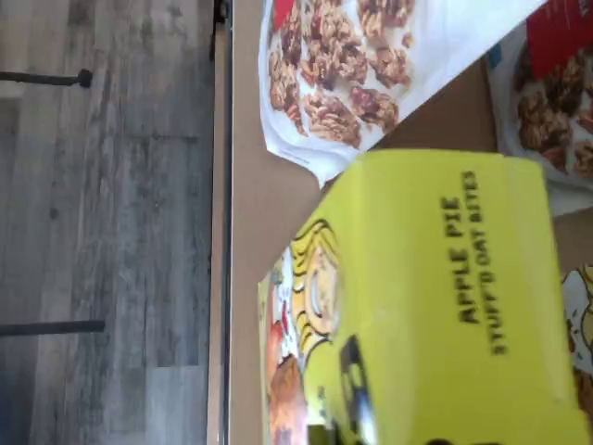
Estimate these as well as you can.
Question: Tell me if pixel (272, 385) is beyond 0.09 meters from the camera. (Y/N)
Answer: Y.

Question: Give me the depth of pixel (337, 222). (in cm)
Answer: 14.3 centimeters.

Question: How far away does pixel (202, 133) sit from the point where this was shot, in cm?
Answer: 107.4 centimeters.

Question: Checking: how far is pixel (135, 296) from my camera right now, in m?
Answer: 0.961 meters.

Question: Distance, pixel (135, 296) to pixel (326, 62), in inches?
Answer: 32.2 inches.

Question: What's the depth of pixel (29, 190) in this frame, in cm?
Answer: 98.4 centimeters.

